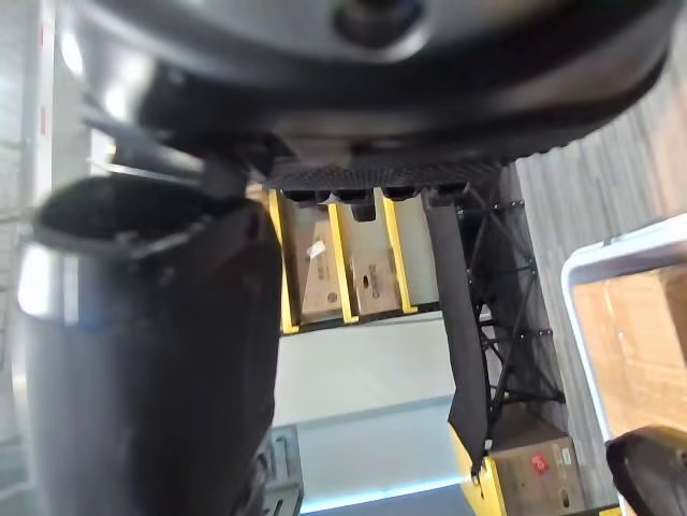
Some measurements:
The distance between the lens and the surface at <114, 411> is 1.7 in.
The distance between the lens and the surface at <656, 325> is 13.3 in.
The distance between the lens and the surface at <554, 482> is 62.0 in.
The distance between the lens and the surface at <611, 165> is 42.1 in.
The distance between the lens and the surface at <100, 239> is 1.7 in.
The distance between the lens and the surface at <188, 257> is 1.9 in.
